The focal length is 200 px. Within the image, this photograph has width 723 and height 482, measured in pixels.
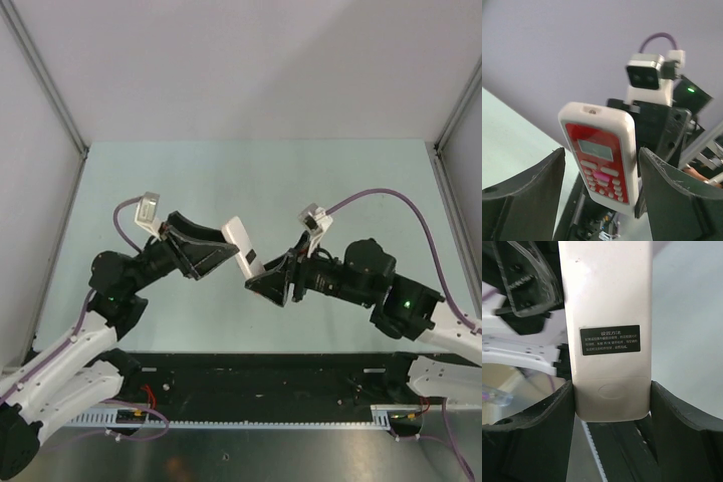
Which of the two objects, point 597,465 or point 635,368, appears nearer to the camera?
point 635,368

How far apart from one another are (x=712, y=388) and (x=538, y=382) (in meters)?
0.603

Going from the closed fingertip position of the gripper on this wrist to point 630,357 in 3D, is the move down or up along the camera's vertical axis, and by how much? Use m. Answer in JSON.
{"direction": "up", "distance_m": 0.020}

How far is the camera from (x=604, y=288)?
11.7 centimetres

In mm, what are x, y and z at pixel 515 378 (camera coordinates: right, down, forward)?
(-379, 73, 878)

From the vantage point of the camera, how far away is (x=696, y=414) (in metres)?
0.081

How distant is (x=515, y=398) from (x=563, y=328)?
34.1 cm

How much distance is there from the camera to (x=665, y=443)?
0.098m

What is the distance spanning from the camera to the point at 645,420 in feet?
1.444

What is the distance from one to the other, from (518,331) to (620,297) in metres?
0.265

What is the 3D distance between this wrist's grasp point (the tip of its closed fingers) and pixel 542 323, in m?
0.203

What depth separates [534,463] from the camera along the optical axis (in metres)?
0.070

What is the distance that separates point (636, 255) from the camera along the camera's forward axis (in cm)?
11.2

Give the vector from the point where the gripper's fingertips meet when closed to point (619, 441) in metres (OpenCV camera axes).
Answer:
(0.032, 0.165, 0.299)

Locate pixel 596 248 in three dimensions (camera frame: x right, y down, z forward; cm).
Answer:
(-0.3, -6.4, 11.1)

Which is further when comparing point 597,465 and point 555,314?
point 555,314

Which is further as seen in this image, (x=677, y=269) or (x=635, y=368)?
(x=677, y=269)

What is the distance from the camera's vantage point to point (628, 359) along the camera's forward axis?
0.415 ft

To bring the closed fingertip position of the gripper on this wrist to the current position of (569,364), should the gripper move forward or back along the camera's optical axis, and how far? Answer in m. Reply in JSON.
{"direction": "forward", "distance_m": 0.315}

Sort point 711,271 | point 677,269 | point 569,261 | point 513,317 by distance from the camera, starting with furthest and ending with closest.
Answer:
point 677,269 > point 711,271 > point 513,317 > point 569,261

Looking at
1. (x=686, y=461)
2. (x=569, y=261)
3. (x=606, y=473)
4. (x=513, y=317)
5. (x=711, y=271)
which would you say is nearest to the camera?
(x=686, y=461)

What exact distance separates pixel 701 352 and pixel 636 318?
1.211 feet

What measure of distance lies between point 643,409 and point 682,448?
0.203ft

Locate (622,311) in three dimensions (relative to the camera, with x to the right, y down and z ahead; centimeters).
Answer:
(1.2, -3.1, 11.9)

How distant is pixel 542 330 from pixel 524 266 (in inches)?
6.92

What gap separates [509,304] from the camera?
0.313 meters

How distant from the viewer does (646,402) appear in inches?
5.25
